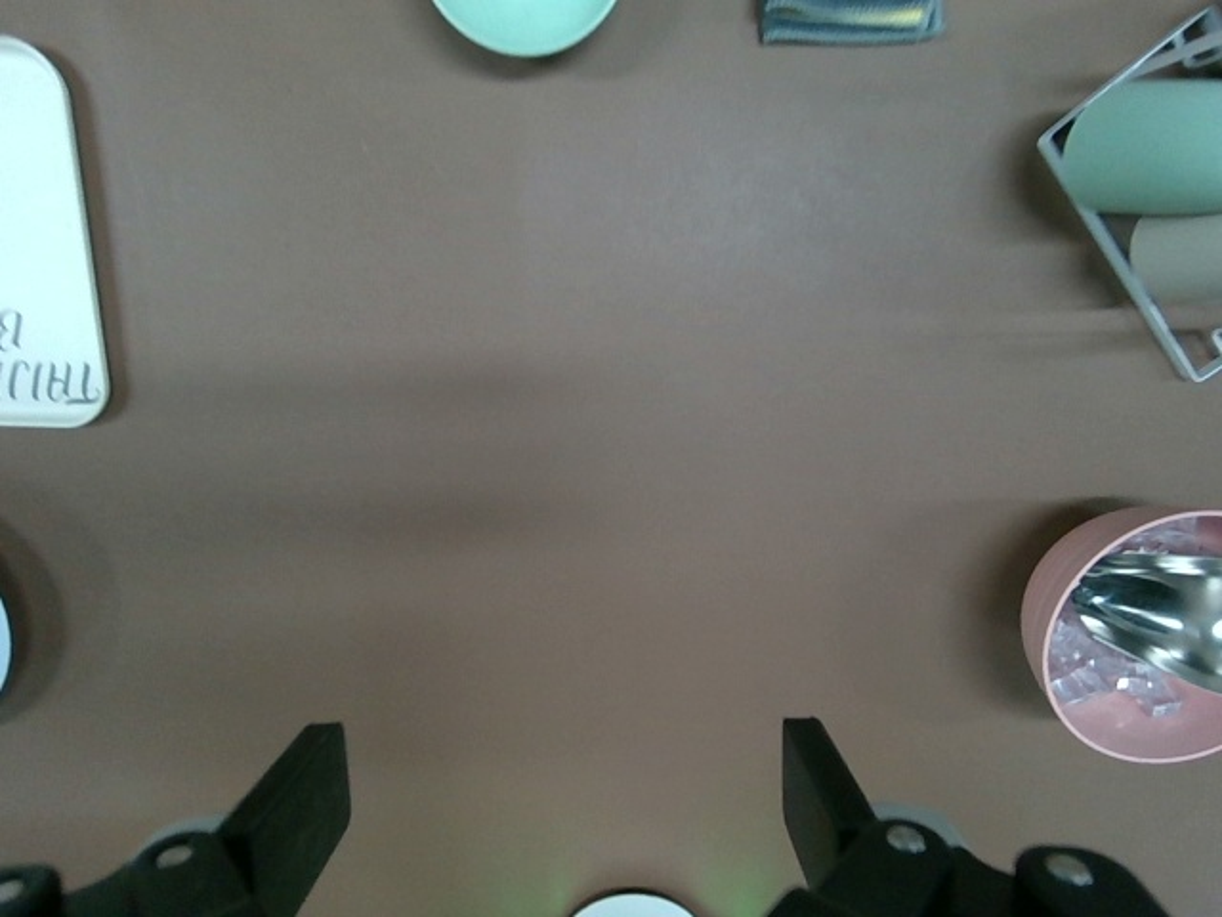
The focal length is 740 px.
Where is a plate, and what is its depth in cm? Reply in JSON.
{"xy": [52, 354], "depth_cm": 55.2}
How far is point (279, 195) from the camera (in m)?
0.530
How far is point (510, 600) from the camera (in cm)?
60.7
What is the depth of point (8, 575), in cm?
59.8
